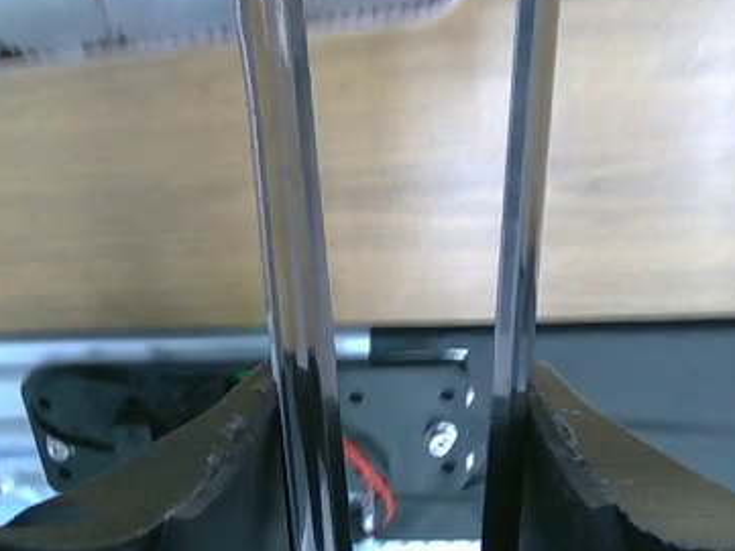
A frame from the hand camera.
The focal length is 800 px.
Q1. Does pixel column 182, row 440 appear deeper in the image than pixel column 149, row 19?
A1. No.

Q2. Does pixel column 127, row 251 appear deeper in the image than pixel column 646, row 529?
A2. Yes.

Q3. distance from camera to pixel column 170, row 147 in millimetres?
A3. 319 millimeters, roughly.

Q4. What is the depth value of pixel column 389, row 218 in millimetres?
A4. It's about 327 millimeters away.

Q5. How far back from the lens is pixel column 314, row 55 in millimetres?
A5. I'd estimate 300 millimeters.

Q6. If you measured straight from pixel column 127, row 251 to pixel column 182, row 440 with a ruler, what would you get in millimetres?
A6. Somewhere around 254 millimeters.

